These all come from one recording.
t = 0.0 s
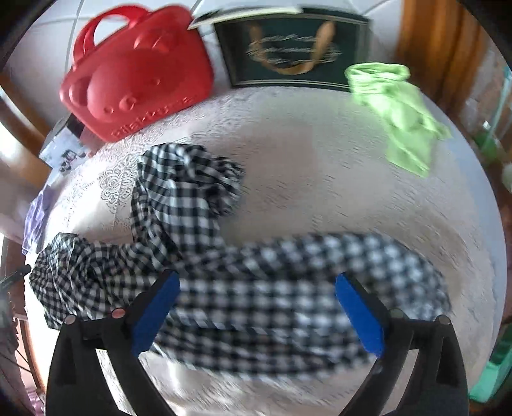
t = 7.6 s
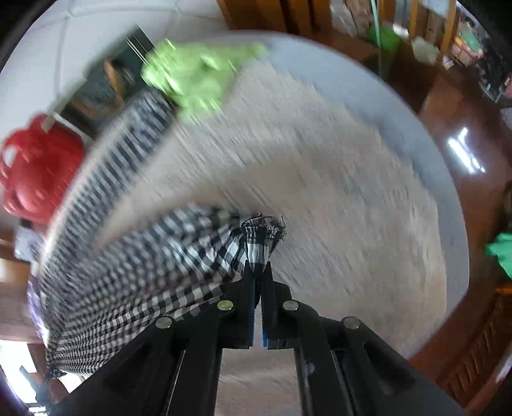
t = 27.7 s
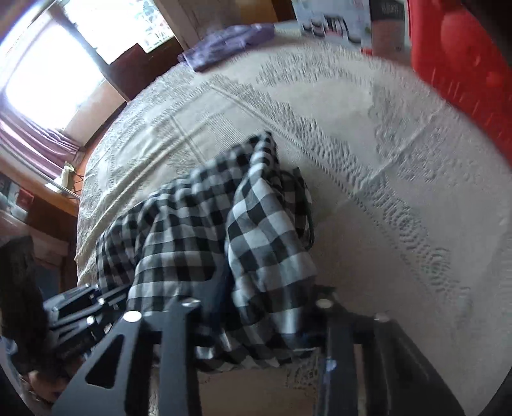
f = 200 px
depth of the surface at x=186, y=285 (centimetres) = 11.5
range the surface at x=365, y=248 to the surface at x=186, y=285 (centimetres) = 13.6
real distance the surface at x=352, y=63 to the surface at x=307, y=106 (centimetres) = 16.3
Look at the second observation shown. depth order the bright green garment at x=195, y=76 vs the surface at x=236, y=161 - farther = bright green garment at x=195, y=76
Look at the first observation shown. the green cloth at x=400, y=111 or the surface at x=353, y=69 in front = green cloth at x=400, y=111
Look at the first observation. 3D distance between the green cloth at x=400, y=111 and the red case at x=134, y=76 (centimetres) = 43.9
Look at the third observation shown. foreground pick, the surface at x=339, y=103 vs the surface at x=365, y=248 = surface at x=365, y=248
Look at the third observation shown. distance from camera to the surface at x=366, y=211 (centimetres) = 15.0
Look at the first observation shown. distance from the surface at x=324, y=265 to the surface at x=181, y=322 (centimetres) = 18.2
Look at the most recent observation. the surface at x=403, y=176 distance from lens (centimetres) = 14.7
